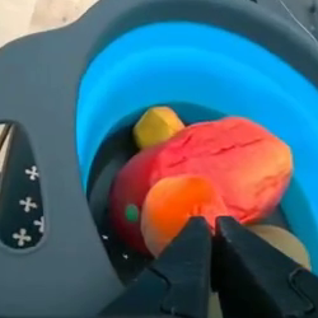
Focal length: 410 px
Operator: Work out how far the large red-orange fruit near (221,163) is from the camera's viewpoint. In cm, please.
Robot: 16.7 centimeters
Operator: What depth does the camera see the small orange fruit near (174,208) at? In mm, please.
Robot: 125 millimeters
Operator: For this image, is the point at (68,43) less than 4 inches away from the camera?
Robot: nope
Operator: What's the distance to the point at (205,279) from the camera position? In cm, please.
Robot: 7.0 centimeters
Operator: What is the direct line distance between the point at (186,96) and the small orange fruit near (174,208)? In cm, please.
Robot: 10.8 centimeters
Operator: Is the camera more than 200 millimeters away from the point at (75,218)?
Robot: nope
